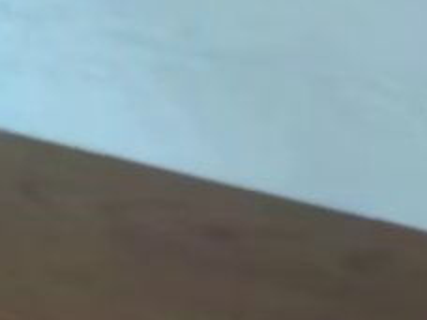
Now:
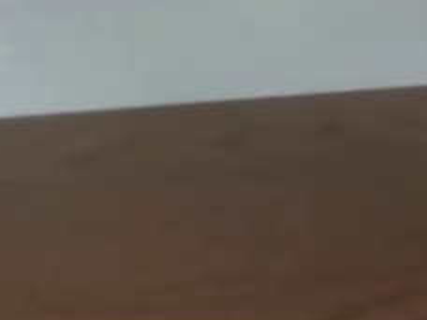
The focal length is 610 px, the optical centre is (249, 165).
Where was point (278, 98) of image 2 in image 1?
[410, 228]
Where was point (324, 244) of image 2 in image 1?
out of view
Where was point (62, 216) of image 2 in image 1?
[190, 285]
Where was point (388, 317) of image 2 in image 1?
out of view
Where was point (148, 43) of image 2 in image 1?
[307, 143]
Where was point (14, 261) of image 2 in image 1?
[140, 316]
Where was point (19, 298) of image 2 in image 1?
out of view
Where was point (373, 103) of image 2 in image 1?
out of view
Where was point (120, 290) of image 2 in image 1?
out of view
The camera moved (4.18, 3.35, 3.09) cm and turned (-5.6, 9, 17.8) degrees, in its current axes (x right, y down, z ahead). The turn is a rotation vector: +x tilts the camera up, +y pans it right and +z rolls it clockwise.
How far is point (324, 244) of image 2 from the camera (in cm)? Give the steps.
Same point in image 1: out of view, so can't triangulate
Estimated depth ≈ 40.8 cm
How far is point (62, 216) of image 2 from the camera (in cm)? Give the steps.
Same point in image 1: (190, 285)
Lens distortion: small
Corrected for the turn = (190, 285) rotated by (5.6, -9, -17.8) degrees = (125, 254)
Disparity in x = 125 - 62 = 63 px
Pixels from centre = 125 - 249 = -124 px
Depth = (focal length · move right - pixels from centre · move ahead) / disparity = (610 · 4.18 - (-124) · 3.09) / 63 = (2549.8 - (-383.16)) / 63 = 2932.96 / 63 = 46.6 cm
